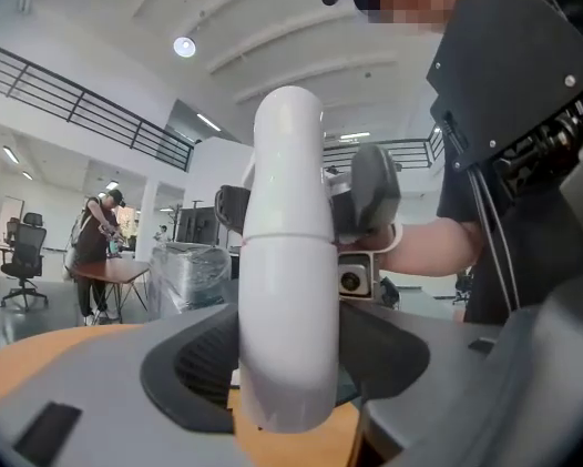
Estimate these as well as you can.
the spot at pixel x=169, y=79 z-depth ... 3.49 m
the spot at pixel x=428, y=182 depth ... 4.07 m
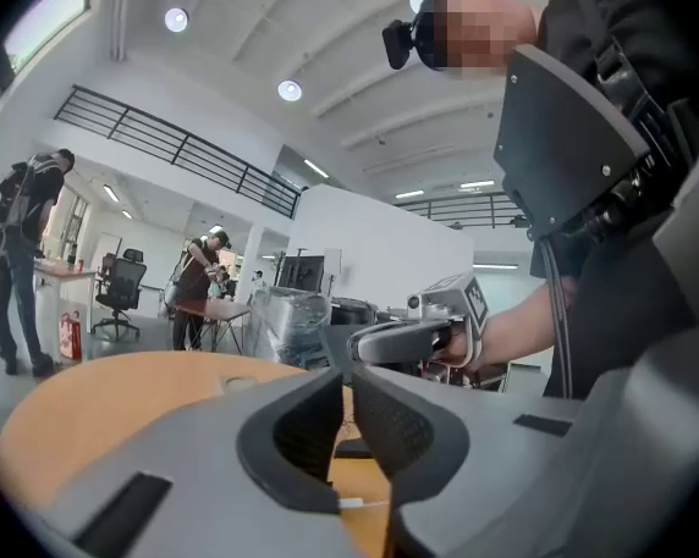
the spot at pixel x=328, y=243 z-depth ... 4.66 m
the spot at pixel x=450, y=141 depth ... 5.37 m
